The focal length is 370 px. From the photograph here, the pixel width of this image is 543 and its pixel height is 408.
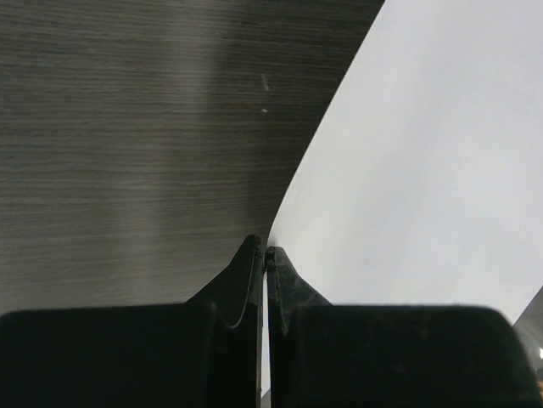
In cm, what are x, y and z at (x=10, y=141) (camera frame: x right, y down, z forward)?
(-14.8, -3.5, 20.8)

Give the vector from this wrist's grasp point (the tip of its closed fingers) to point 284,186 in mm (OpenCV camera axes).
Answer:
(11, -31, 116)

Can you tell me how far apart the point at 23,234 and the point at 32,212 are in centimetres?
1.6

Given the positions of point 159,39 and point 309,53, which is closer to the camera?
point 159,39

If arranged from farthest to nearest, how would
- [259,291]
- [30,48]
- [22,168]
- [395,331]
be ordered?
1. [22,168]
2. [30,48]
3. [259,291]
4. [395,331]

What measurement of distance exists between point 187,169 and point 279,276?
15.7 centimetres

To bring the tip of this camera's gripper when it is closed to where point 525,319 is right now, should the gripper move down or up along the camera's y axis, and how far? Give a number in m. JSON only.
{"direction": "down", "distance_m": 0.113}

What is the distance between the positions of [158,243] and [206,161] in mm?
67

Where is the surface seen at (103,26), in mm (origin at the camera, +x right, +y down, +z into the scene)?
(-91, -96, 199)

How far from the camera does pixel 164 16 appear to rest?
0.205m

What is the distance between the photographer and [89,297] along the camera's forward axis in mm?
257

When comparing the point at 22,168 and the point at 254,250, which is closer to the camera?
the point at 254,250

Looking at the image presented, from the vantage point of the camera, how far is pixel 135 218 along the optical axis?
0.802 feet

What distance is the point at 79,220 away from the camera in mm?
235

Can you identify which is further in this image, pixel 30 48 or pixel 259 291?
pixel 30 48

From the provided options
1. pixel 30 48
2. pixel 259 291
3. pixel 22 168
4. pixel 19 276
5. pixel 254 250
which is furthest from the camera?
pixel 19 276

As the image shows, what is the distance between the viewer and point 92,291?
0.255 m

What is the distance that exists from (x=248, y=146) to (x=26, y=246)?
6.09 inches

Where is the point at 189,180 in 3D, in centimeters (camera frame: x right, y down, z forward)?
(-5.4, -1.5, 24.5)

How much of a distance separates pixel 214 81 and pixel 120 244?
0.410 ft

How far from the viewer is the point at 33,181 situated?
0.717 feet

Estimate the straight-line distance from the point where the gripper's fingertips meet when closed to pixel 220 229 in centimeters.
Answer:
12.0

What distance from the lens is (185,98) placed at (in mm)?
224

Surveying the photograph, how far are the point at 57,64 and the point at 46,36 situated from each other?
0.014m

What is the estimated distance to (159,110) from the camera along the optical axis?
22.3 cm

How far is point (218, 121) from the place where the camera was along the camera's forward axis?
23.5 centimetres

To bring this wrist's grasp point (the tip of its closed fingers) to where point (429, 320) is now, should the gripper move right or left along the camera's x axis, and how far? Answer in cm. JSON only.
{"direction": "right", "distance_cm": 1.7}
